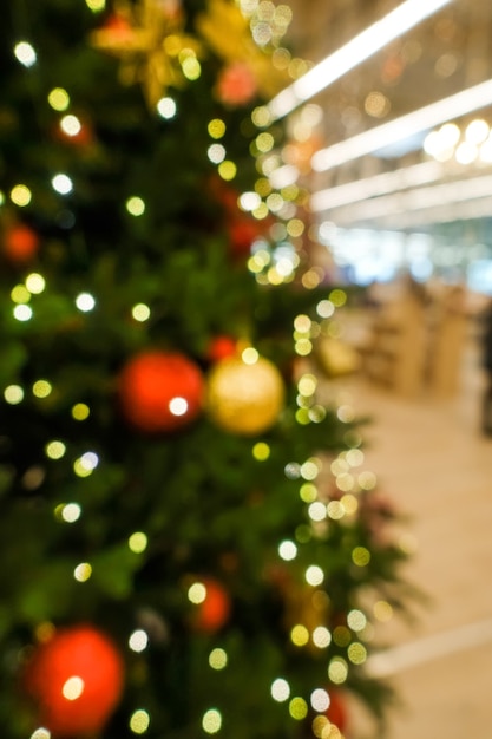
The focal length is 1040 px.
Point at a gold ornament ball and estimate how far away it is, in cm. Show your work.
Pixel: (244, 396)
Endpoints: (208, 383), (282, 407)
Size in pixels = sqrt((282 - 208)^2 + (407 - 383)^2) = 78 px
Real size: about 8.1 cm
Distance = focal length * real size / size in pixels = 1040 * 8.1 / 78 = 108.0 cm
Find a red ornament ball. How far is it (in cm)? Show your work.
Pixel: (76, 681)
Endpoints: (65, 736), (85, 626)
Size in pixels = sqrt((85 - 65)^2 + (736 - 626)^2) = 112 px
Real size: about 9.8 cm
Distance = focal length * real size / size in pixels = 1040 * 9.8 / 112 = 91.0 cm
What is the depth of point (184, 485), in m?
1.031
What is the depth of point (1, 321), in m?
0.886
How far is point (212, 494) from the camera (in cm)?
110.5
